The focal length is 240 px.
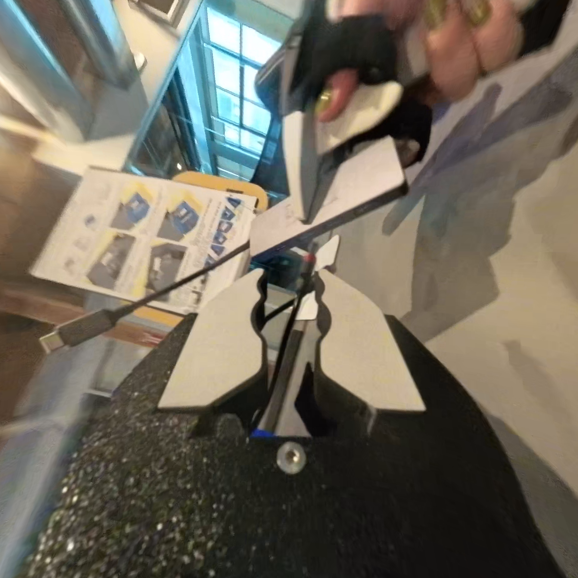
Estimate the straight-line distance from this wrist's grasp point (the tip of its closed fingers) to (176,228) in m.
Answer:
0.46

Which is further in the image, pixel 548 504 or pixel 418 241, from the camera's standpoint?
pixel 418 241

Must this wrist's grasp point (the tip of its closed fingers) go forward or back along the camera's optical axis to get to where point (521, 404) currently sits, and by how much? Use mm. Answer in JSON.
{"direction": "back", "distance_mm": 33}

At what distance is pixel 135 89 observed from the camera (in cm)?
261.1

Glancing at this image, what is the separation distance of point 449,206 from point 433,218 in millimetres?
17

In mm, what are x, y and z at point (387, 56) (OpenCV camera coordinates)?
(47, -110, 115)

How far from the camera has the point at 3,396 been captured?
3.03 metres

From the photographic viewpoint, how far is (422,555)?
3.8 centimetres

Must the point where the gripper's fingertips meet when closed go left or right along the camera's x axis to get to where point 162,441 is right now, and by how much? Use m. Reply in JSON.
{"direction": "left", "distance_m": 0.030}

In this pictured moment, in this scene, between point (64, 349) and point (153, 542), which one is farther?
point (64, 349)

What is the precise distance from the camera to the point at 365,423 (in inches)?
2.45

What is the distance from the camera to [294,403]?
40.0 centimetres

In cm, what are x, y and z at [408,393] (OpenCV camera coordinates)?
(3.3, 2.9, 6.7)

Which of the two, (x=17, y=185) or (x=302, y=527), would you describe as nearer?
(x=302, y=527)

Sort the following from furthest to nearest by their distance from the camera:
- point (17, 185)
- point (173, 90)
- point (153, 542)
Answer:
point (173, 90), point (17, 185), point (153, 542)

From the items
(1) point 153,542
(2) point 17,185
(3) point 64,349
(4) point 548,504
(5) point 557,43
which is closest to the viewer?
(1) point 153,542

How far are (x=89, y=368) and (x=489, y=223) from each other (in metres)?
4.41

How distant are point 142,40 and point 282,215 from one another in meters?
4.06

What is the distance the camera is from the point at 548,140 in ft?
0.45

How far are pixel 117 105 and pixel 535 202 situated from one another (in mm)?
3619

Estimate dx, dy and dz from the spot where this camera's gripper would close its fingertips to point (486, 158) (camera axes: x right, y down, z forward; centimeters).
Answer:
(14.3, -8.6, 3.3)

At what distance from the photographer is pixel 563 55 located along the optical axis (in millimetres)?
144

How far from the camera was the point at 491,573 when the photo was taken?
0.121ft

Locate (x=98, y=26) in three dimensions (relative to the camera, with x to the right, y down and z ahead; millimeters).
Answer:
(-1665, -2291, 2120)

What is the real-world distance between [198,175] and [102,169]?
0.24m

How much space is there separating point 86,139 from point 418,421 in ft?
11.48

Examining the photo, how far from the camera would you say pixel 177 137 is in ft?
15.04
